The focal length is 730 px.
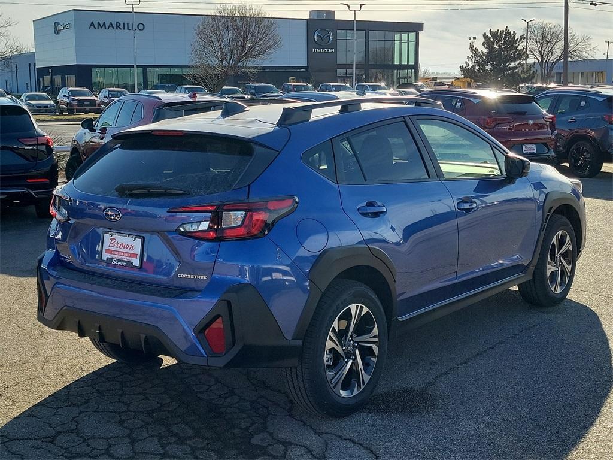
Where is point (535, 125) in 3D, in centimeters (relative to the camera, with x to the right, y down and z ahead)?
(443, -202, 1417)

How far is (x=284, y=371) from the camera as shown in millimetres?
3846

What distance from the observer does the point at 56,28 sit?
73.4m

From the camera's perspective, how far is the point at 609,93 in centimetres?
1520

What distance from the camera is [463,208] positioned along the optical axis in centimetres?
482

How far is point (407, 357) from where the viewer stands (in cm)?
497

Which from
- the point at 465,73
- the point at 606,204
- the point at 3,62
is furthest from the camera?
the point at 465,73

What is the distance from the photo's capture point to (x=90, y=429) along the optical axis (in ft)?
12.7

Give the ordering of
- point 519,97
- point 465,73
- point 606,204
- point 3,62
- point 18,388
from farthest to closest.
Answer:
point 465,73, point 3,62, point 519,97, point 606,204, point 18,388

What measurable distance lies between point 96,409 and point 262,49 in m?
60.0

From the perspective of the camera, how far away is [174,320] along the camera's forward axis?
3.54m

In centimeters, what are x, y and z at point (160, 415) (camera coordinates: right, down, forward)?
(-81, 102, 403)

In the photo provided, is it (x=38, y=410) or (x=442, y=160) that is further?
(x=442, y=160)

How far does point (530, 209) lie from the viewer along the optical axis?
5.53m

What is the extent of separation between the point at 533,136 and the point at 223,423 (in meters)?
11.6

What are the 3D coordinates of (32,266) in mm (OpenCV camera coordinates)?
(-2888, 387, 7703)

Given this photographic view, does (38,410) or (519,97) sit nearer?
(38,410)

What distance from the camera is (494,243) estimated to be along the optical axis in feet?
17.0

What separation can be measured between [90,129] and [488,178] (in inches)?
299

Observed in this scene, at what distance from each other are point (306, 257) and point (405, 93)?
34852 mm

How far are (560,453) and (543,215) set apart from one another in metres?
2.48

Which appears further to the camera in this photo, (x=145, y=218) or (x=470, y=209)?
(x=470, y=209)

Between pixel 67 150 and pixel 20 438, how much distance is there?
48.3ft
